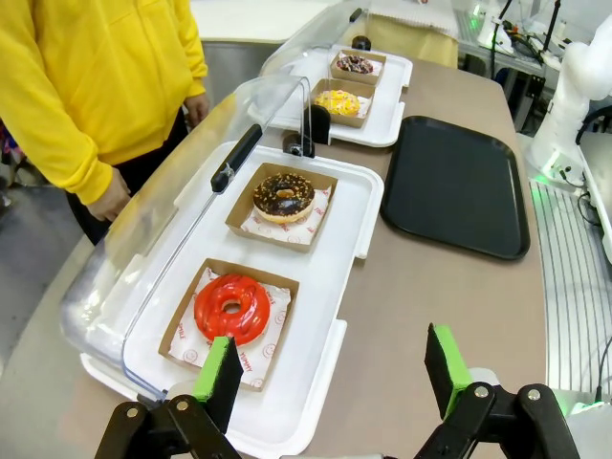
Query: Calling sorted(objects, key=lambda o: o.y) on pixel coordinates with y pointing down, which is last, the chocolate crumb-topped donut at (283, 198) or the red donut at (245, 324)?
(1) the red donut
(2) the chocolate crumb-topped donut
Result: 1
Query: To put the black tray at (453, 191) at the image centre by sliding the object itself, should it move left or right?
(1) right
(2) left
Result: 2
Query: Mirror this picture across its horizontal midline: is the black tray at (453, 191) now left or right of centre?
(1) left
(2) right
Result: 2
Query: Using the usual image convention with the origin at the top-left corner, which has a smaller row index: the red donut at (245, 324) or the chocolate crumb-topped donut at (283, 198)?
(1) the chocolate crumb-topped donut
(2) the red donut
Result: 1
